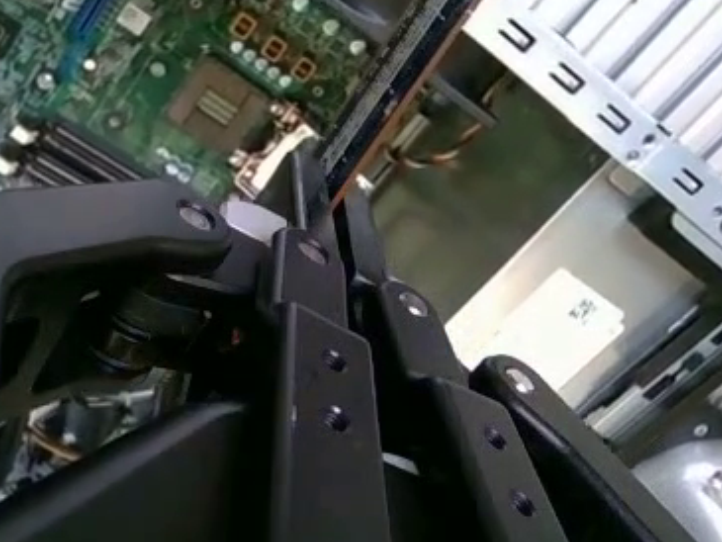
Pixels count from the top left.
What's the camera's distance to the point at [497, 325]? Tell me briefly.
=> 31.2 cm.
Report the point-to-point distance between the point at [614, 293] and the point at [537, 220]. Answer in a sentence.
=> It comes to 4.5 cm.
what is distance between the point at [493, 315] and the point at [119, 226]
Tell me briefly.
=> Straight line: 23.0 cm.
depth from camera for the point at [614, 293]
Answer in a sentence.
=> That's 31.0 cm.
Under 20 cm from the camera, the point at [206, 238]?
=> Yes.
